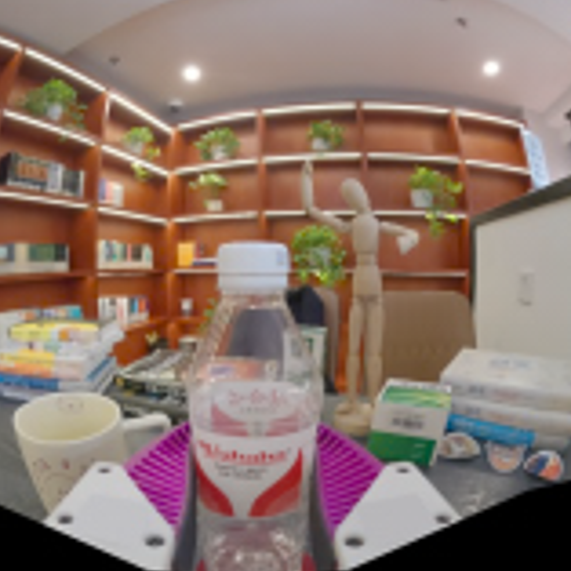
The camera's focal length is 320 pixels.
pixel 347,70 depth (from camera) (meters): 1.84
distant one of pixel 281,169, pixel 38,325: pixel 281,169
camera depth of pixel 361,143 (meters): 2.11
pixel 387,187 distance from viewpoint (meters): 2.21
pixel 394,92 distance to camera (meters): 2.03
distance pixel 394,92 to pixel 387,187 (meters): 0.79
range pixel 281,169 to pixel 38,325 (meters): 2.18
